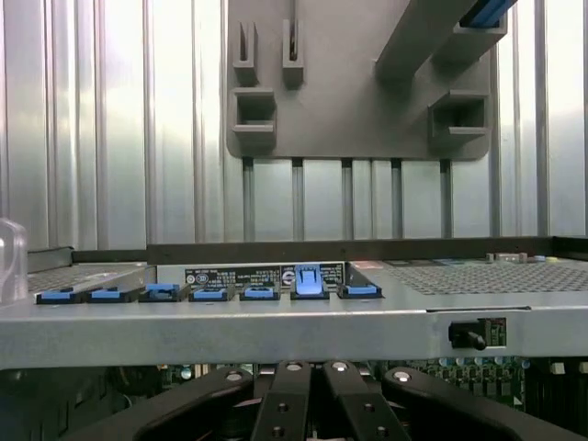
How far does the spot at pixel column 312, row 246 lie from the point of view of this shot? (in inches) 10.8 in from the camera.
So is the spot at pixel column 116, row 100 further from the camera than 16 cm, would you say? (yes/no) Yes.
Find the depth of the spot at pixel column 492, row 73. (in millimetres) Somewhere near 293 mm.
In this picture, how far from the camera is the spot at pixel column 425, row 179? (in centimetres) 29.2 cm, roughly.
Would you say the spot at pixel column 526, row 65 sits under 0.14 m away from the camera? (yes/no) No.
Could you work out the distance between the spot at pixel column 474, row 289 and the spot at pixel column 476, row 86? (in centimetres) Looks like 20.3 cm.
